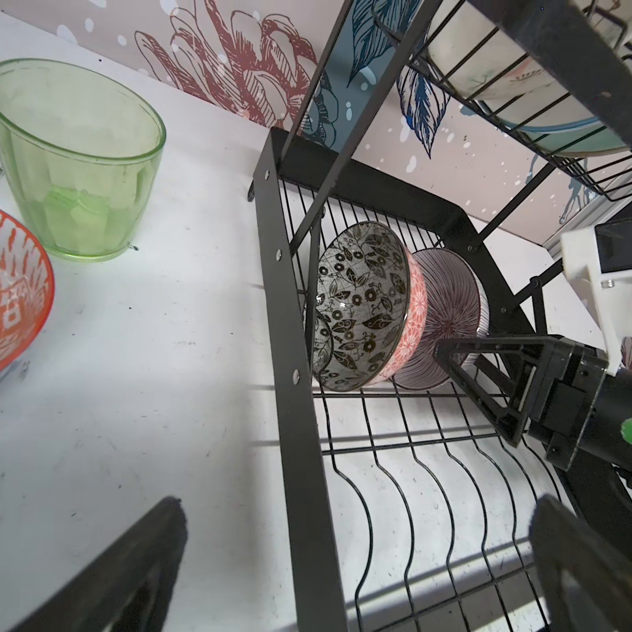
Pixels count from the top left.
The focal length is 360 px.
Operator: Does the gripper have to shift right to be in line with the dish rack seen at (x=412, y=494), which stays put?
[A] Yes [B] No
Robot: A
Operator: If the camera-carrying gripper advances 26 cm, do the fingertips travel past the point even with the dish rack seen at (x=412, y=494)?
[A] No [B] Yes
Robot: B
